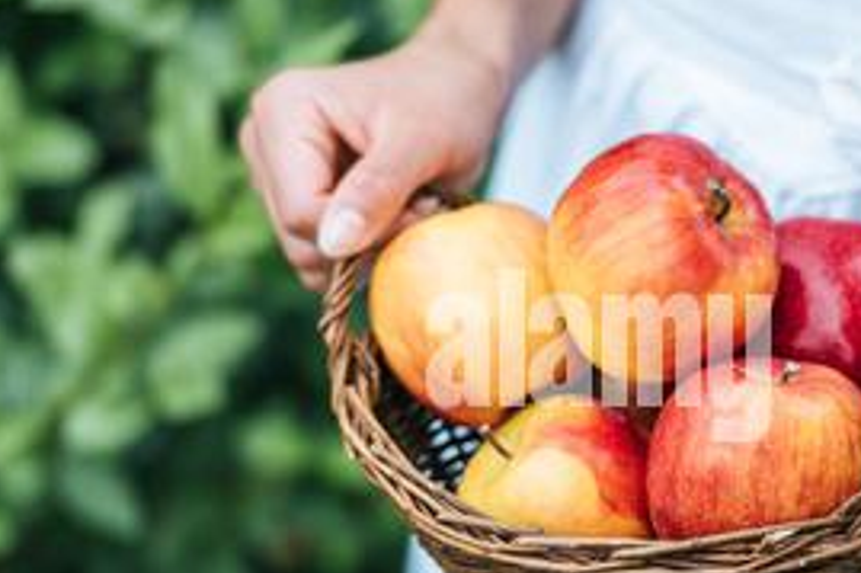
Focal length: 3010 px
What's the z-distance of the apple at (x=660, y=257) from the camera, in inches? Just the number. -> 39.7
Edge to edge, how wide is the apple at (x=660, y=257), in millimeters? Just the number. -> 77
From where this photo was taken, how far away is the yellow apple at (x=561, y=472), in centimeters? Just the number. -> 99.5
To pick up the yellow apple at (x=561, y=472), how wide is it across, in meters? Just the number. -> 0.058
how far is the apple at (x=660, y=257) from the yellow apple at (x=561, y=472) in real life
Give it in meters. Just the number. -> 0.080
